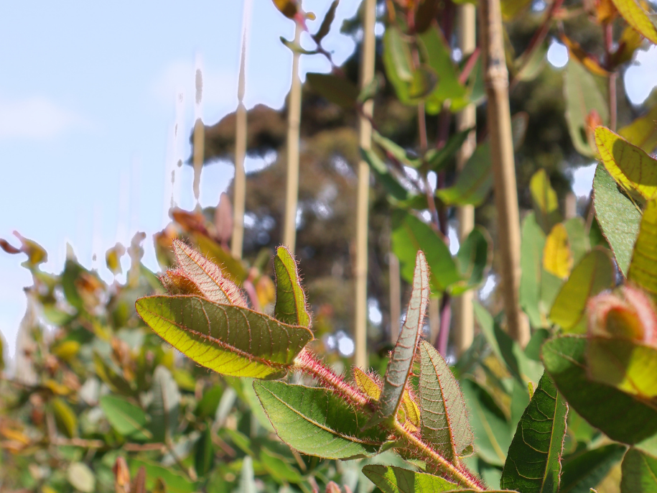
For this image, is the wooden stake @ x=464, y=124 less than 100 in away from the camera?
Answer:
Yes.
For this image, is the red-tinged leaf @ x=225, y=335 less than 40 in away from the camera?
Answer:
Yes.
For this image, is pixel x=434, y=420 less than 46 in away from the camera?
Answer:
Yes.
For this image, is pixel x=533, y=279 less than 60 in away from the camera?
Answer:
Yes.
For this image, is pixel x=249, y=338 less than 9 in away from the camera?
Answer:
No.
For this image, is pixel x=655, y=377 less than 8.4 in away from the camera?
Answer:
No.
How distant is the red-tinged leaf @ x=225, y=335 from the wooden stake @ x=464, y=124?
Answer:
33.7 in.
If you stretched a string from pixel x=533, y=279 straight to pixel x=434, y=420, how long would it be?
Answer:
24.2 in.
